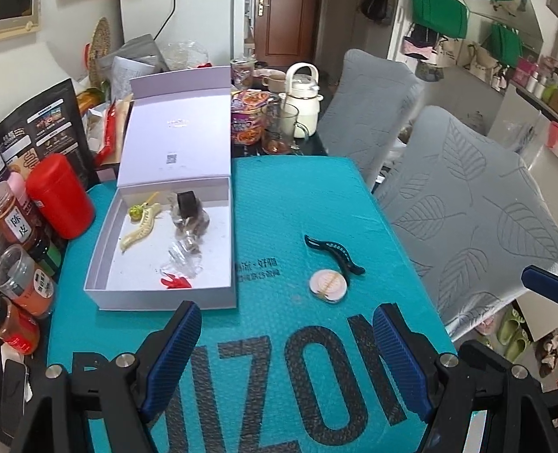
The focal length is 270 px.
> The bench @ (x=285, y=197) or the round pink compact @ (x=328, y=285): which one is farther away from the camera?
the bench
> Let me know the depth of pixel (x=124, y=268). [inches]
approx. 15.4 inches
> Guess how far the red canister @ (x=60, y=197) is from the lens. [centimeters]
approx. 36.5 centimeters
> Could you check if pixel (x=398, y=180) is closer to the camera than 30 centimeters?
no
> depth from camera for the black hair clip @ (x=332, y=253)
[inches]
approx. 16.8 inches
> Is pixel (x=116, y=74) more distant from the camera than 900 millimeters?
no
